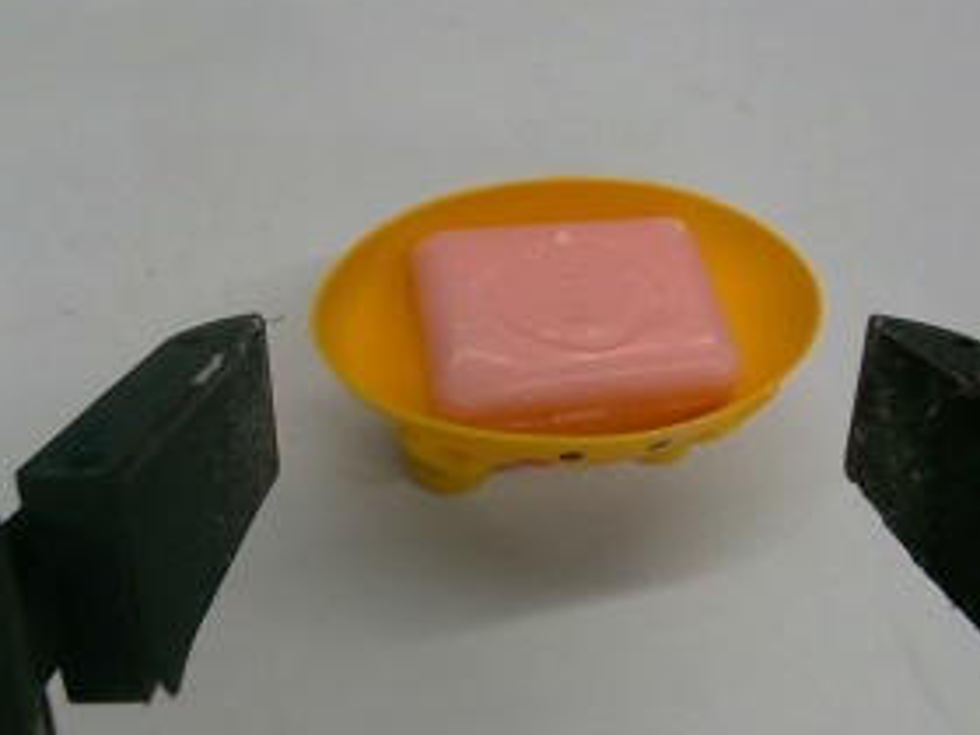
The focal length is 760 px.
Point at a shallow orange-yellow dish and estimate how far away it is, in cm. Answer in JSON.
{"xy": [369, 341], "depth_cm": 18.7}
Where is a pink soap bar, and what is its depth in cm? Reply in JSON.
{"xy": [579, 344], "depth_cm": 17.8}
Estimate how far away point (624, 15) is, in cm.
34.1
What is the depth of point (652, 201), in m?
0.208
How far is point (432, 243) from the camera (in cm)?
19.2
